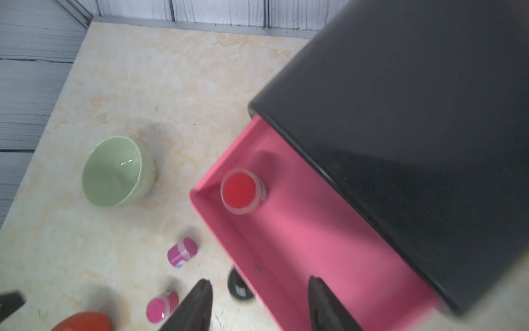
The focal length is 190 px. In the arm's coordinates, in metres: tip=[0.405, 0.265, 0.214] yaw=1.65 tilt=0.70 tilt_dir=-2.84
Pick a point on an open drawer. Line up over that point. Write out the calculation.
Open drawer: pixel (315, 243)
Going straight down, the gripper lands at: (278, 253)
Gap right in the picture ≈ 0.034 m
Gap up in the picture ≈ 0.009 m
Picture right, in the arm's axes = (cos(yaw), sin(yaw)) = (cos(1.65), sin(1.65)) = (-0.079, 0.997)
Picture up, in the arm's axes = (-sin(yaw), cos(yaw)) = (-0.997, -0.079)
Move = gap right × picture right + gap up × picture up = 0.034 × (-0.079, 0.997) + 0.009 × (-0.997, -0.079) = (-0.012, 0.033) m
Target = tip + move = (0.405, 0.265) + (-0.012, 0.033) = (0.393, 0.298) m
Distance to move = √((-0.012)² + 0.033²) = 0.035 m
Lined up to begin with (within 0.02 m)? 0.035 ≥ 0.02, so no
